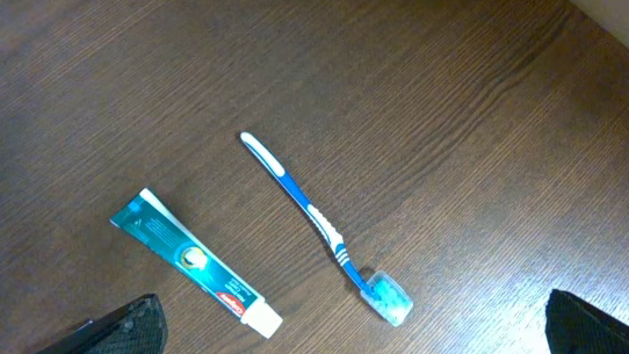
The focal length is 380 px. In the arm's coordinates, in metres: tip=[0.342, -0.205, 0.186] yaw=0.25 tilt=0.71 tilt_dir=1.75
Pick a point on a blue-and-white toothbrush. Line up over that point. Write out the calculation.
Blue-and-white toothbrush: pixel (383, 294)
Spot straight below the gripper: (330, 294)
Gap right in the image ≈ 0.038 m
Gap up in the image ≈ 0.001 m
Image right, in the arm's axes = (cos(yaw), sin(yaw)) = (cos(0.25), sin(0.25)) = (0.969, 0.247)
Image up, in the arm's axes = (-sin(yaw), cos(yaw)) = (-0.247, 0.969)
Move = gap right × image right + gap up × image up = 0.038 × (0.969, 0.247) + 0.001 × (-0.247, 0.969) = (0.037, 0.010) m
New position = tip + move = (0.342, -0.205) + (0.037, 0.010) = (0.379, -0.195) m
Length of the move = √(0.037² + 0.010²) = 0.038 m
Lined up to begin with (within 0.02 m)? 0.038 ≥ 0.02, so no
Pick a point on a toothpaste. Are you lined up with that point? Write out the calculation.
Toothpaste: pixel (145, 218)
Spot straight below the gripper: (330, 294)
Gap right in the image ≈ -0.138 m
Gap up in the image ≈ 0.053 m
Image right, in the arm's axes = (cos(yaw), sin(yaw)) = (cos(0.25), sin(0.25)) = (0.969, 0.247)
Image up, in the arm's axes = (-sin(yaw), cos(yaw)) = (-0.247, 0.969)
Move = gap right × image right + gap up × image up = -0.138 × (0.969, 0.247) + 0.053 × (-0.247, 0.969) = (-0.147, 0.017) m
New position = tip + move = (0.342, -0.205) + (-0.147, 0.017) = (0.195, -0.188) m
Length of the move = √((-0.147)² + 0.017²) = 0.148 m
Lined up (within 0.02 m)? 0.148 ≥ 0.02, so no
